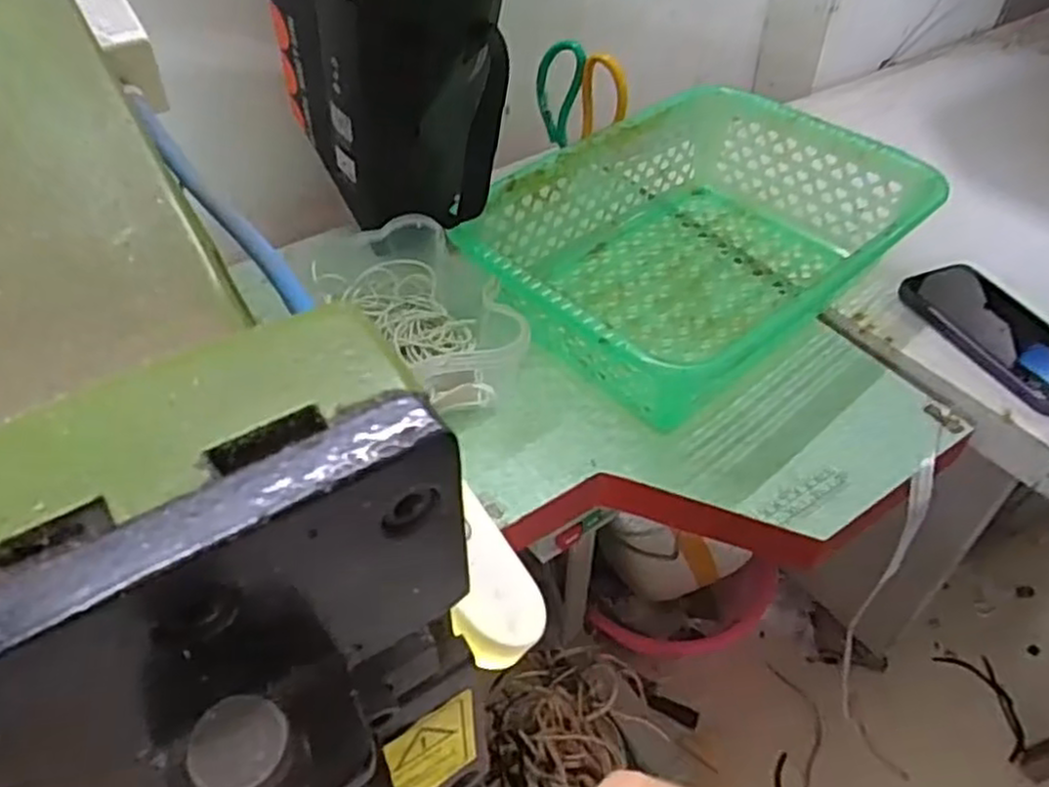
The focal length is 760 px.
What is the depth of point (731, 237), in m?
0.594
